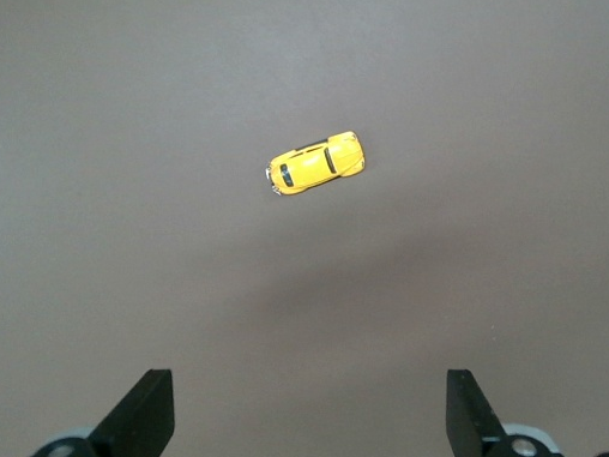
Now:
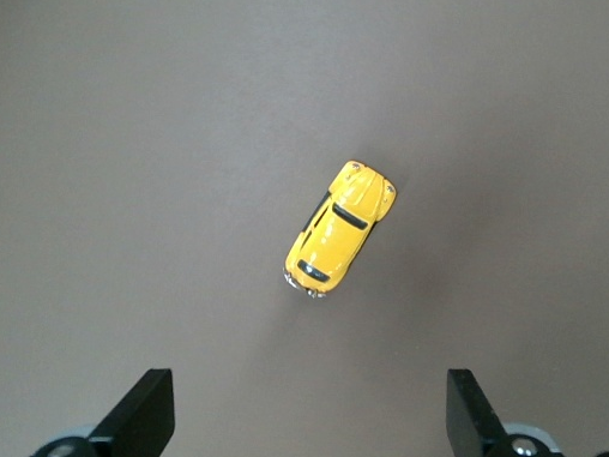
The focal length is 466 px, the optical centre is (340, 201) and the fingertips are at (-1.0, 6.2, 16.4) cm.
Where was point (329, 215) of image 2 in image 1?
[319, 152]
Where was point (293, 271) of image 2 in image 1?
[273, 168]
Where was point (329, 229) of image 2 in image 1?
[313, 159]
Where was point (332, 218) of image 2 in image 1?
[319, 155]
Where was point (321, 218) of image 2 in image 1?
[313, 150]
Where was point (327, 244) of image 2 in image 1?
[307, 167]
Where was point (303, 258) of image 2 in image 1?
[287, 164]
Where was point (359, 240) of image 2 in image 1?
[326, 177]
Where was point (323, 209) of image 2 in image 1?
[316, 146]
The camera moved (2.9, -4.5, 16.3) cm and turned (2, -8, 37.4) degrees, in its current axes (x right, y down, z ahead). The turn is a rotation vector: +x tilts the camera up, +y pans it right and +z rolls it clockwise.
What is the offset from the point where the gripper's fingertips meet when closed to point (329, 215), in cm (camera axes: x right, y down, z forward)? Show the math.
Same point in image 1: (319, 152)
Lens distortion: small
Corrected for the turn = (319, 152) rotated by (-2, 8, -37.4) degrees = (359, 170)
Parallax in y = 170 - 215 = -45 px
Pixels from centre = 170 - 201 = -31 px
Depth = (focal length · move down - pixels from centre · move ahead) / parallax = (466 · (-4.5) - (-31) · 16.3) / (-45) = (-2097 - (-505.3)) / (-45) = -1591.7 / (-45) = 35.4 cm
Right of the camera = (x - centre x) · depth / focal length = (329 - 340) · 35.4 / 466 = -0.8 cm
Down from the camera = (y - centre y) · depth / focal length = (215 - 201) · 35.4 / 466 = 1.1 cm
From the fingertips = (right, down, depth) - fingertips = (-0.8, 1.1, 35.4) - (-1.0, 6.2, 16.4) = (0.2, -5.1, 19.0) cm
Between the fingers? no
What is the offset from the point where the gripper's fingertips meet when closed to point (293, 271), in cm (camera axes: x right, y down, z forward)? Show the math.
Same point in image 1: (273, 168)
Lens distortion: small
Corrected for the turn = (273, 168) rotated by (-2, 8, -37.4) degrees = (333, 210)
Parallax in y = 210 - 271 = -61 px
Pixels from centre = 210 - 201 = 9 px
Depth = (focal length · move down - pixels from centre · move ahead) / parallax = (466 · (-4.5) - 9 · 16.3) / (-61) = (-2097 - 146.7) / (-61) = -2243.7 / (-61) = 36.8 cm
Right of the camera = (x - centre x) · depth / focal length = (293 - 340) · 36.8 / 466 = -3.7 cm
Down from the camera = (y - centre y) · depth / focal length = (271 - 201) · 36.8 / 466 = 5.5 cm
From the fingertips = (right, down, depth) - fingertips = (-3.7, 5.5, 36.8) - (-1.0, 6.2, 16.4) = (-2.7, -0.7, 20.4) cm
Between the fingers? no
